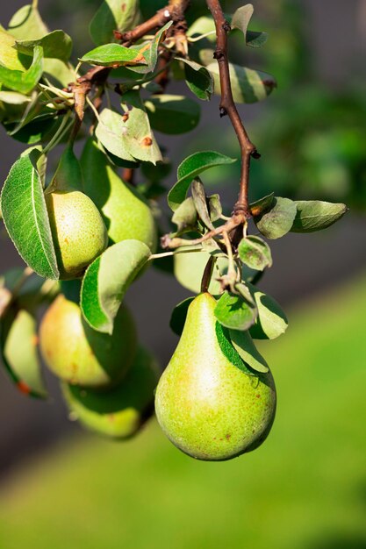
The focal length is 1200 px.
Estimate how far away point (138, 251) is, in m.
0.682
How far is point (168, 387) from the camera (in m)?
0.711
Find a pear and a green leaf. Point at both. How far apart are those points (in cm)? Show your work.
Pear: at (211, 393), depth ≈ 69.1 cm
Green leaf: at (111, 282), depth ≈ 65.8 cm
Gap across the image ≈ 8.5 cm
Depth gap = 69.1 - 65.8 = 3.3 cm
Total distance = √(gap across the image² + depth gap²) = √(8.5² + 3.3²) = 9.1 cm
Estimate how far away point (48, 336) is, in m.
0.890
